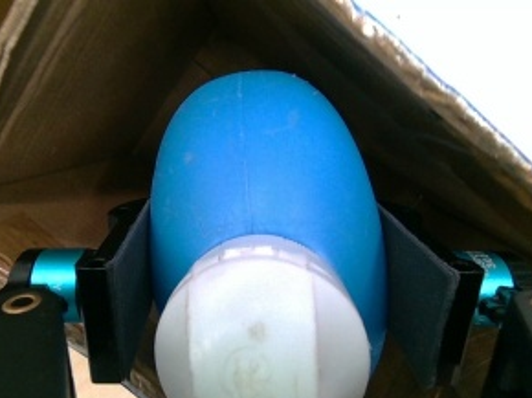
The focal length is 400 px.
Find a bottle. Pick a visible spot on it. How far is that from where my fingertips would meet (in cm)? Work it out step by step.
Where the fingertips would meet: pixel (259, 246), depth: about 11.4 cm
Bottle: pixel (226, 358), depth: about 5.9 cm
Forward = object depth - fingertip depth = 5.9 - 11.4 = -5.5 cm
Right of the fingertips: about -0.9 cm
Down from the fingertips: about 1.3 cm
Distance = sqrt(forward^2 + right^2 + down^2) = sqrt((-5.5)^2 + (-0.9)^2 + 1.3^2) = 5.7 cm
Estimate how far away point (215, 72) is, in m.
0.233
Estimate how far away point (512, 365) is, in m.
0.065
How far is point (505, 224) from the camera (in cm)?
11.4
